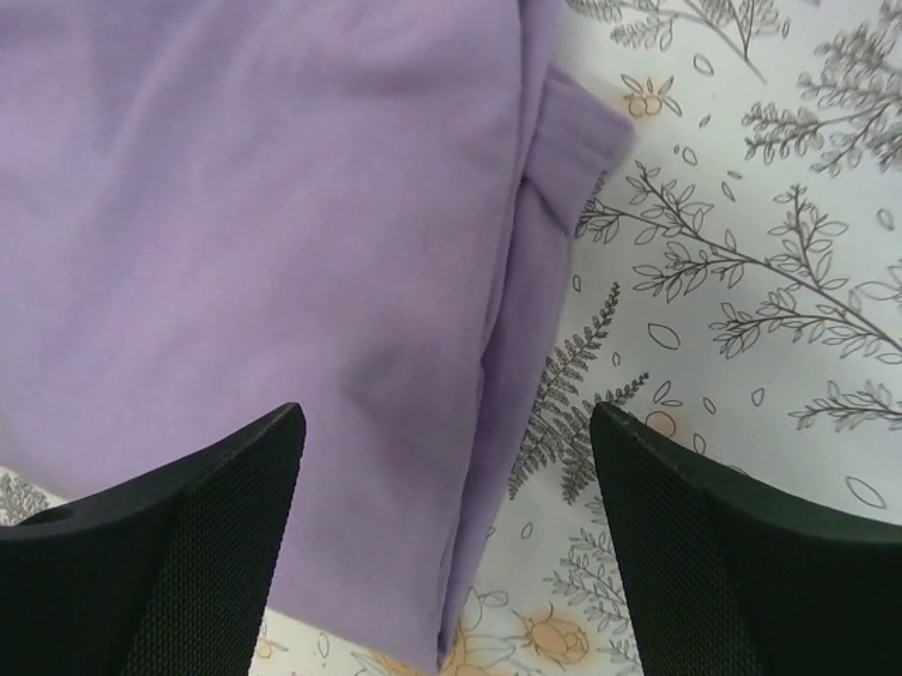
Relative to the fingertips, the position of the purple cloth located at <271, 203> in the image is higher.
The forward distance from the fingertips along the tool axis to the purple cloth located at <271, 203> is 3 inches.
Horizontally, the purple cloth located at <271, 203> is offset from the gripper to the left.
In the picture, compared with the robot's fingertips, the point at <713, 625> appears lower.
